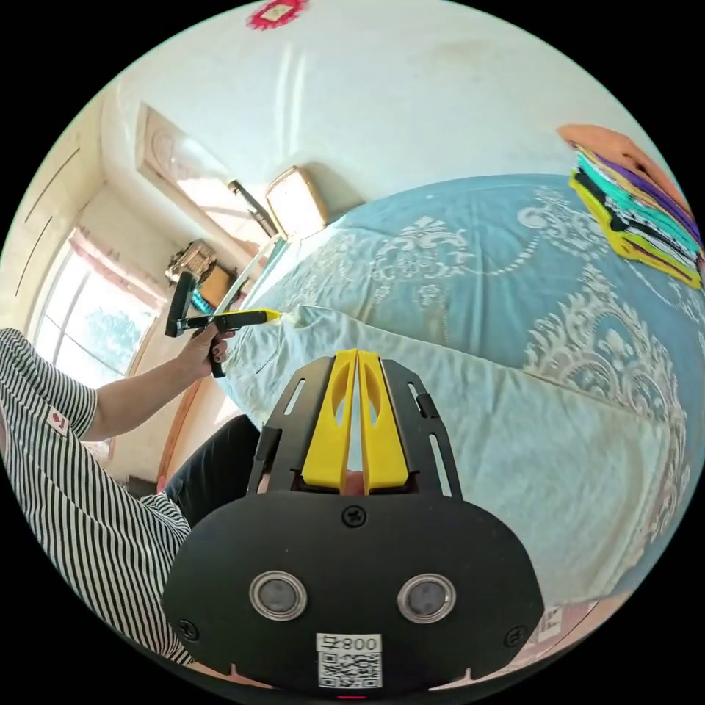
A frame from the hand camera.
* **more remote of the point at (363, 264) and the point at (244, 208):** the point at (244, 208)
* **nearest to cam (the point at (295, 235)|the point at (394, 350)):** the point at (394, 350)
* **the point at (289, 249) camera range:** 126.8 centimeters
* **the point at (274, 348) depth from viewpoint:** 68.0 centimeters
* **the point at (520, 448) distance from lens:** 20.9 centimeters
